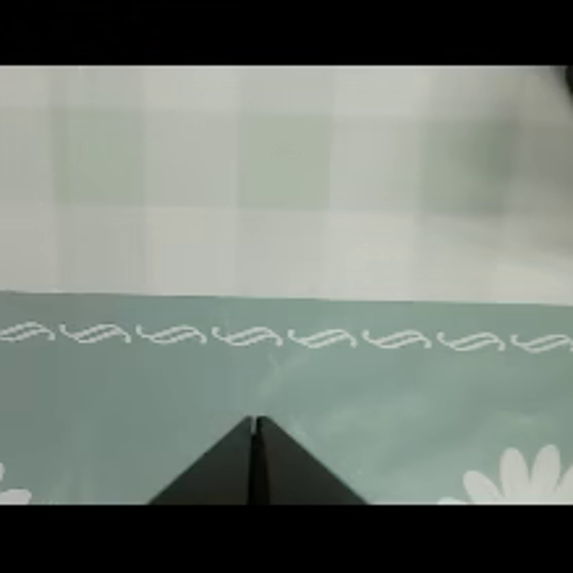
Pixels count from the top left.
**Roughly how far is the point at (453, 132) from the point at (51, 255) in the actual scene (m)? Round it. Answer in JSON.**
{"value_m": 0.19}

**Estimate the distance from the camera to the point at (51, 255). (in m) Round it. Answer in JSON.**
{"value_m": 0.27}

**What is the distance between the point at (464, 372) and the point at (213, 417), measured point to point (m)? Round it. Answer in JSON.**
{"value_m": 0.13}

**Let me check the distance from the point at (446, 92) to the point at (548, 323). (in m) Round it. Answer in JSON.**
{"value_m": 0.12}

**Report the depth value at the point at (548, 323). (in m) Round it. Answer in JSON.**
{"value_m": 0.30}

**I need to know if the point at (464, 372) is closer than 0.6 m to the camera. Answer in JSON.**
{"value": true}

